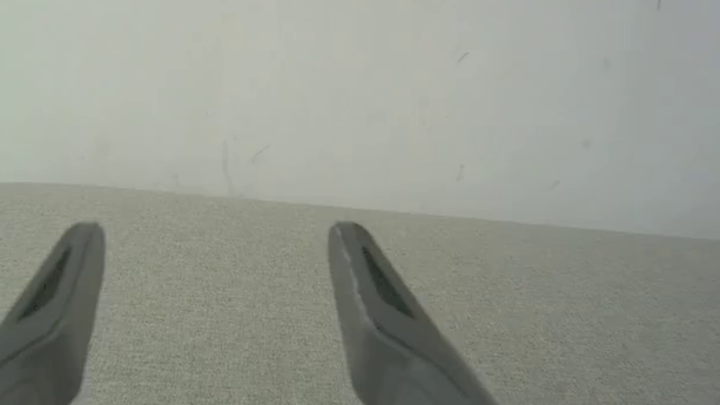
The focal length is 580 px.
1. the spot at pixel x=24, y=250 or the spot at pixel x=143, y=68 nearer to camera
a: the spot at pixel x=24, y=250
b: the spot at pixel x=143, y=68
a
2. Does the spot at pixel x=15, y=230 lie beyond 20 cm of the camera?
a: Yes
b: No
a
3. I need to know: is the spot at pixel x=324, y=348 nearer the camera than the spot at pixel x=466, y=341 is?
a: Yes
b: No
a
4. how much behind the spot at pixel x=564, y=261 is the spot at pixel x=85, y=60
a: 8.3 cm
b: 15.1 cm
a
